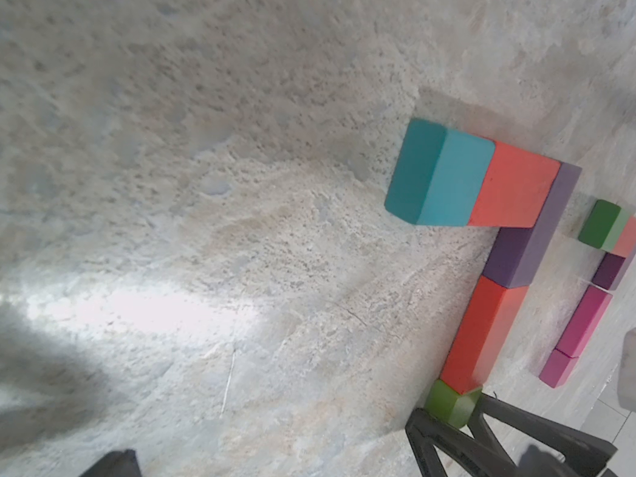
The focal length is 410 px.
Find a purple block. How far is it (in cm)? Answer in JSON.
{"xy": [519, 246], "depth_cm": 19.0}
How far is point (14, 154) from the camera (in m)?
0.069
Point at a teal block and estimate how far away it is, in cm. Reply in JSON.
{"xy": [441, 165], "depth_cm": 12.4}
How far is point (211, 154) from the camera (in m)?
0.092
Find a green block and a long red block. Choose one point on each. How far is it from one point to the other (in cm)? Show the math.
Green block: at (450, 406), depth ≈ 21.5 cm
Long red block: at (494, 304), depth ≈ 19.9 cm
Difference across the image ≈ 5.5 cm
Depth difference = 21.5 - 19.9 = 1.6 cm
Total distance = √(difference across the image² + depth difference²) = √(5.5² + 1.6²) = 5.7 cm
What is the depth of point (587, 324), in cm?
34.9
